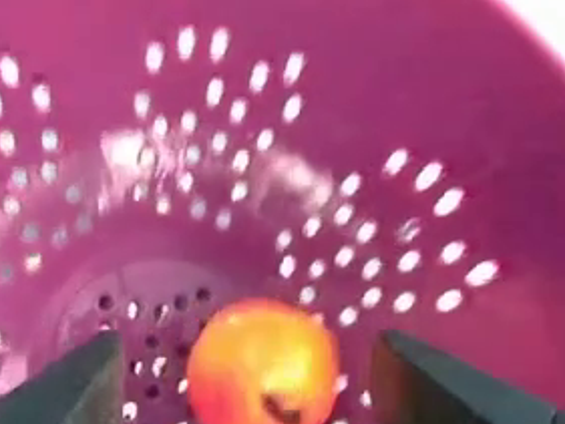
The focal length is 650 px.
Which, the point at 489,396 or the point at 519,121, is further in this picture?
the point at 519,121

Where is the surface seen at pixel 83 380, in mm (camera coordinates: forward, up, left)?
(80, -21, 25)

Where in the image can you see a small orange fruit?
[262,378]

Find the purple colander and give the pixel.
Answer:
[163,258]

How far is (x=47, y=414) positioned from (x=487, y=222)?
91mm

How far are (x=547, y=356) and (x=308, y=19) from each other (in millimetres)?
75

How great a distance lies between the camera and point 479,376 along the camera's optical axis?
88mm

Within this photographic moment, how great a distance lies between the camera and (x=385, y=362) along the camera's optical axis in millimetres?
102

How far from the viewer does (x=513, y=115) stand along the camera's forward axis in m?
0.119

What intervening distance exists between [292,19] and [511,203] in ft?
0.171

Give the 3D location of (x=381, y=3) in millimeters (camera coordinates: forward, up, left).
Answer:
(116, 35, -16)

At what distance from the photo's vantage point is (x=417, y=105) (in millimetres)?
126

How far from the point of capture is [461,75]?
4.72 inches

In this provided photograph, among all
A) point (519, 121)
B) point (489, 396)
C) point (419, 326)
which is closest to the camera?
point (489, 396)

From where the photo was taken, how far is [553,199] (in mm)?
121

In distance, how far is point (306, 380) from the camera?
0.141 metres

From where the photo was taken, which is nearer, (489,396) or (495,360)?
(489,396)

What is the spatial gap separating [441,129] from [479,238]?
0.074ft

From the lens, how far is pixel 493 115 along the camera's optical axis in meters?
0.121
